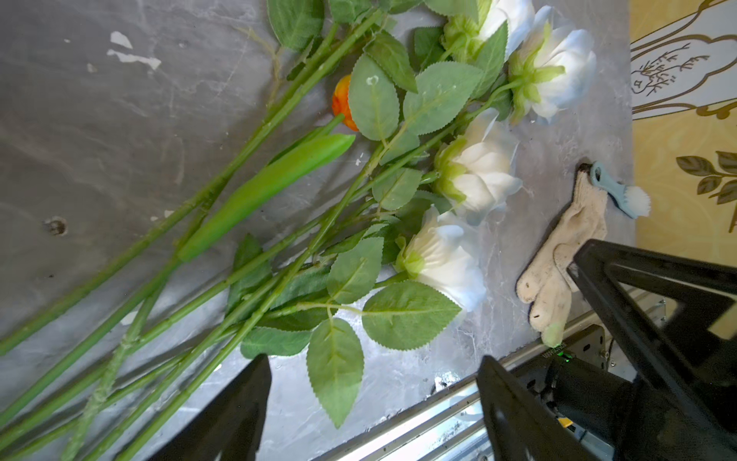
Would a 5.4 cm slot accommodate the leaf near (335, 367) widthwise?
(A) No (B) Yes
B
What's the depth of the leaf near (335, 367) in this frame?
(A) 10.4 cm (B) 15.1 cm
B
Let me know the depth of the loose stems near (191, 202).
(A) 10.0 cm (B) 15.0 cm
B
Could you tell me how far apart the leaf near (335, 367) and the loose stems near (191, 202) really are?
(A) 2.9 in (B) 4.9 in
B
